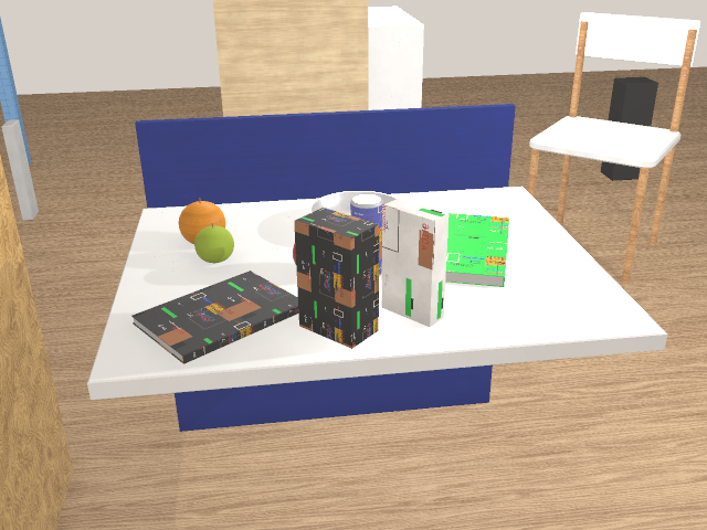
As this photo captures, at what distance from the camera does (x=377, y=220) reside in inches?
46.23

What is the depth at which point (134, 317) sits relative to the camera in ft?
3.580

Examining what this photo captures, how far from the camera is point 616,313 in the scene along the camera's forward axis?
43.91 inches

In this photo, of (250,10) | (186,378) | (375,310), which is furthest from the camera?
(250,10)

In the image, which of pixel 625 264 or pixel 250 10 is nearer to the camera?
pixel 250 10

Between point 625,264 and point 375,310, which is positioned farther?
point 625,264

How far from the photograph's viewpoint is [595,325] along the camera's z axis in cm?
108.4

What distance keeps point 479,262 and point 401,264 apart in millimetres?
209

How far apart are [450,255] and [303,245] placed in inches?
13.07

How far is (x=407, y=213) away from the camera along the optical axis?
1035mm

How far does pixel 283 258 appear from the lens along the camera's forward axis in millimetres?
1295

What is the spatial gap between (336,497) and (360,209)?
82.8cm

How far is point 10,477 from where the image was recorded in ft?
4.502

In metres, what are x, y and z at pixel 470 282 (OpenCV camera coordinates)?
(0.191, 0.028, 1.204)

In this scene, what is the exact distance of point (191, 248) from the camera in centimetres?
133.6

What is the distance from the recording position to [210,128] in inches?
62.19

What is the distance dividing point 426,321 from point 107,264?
6.615ft

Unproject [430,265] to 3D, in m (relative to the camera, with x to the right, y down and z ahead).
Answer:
(0.108, 0.001, 1.040)

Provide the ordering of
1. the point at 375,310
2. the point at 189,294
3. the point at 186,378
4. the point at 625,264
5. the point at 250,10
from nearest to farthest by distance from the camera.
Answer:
1. the point at 186,378
2. the point at 375,310
3. the point at 189,294
4. the point at 250,10
5. the point at 625,264

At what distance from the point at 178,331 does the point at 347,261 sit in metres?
0.274

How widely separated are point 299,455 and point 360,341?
0.879 metres

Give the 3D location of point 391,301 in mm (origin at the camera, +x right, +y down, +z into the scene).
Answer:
(58, 56, 1118)
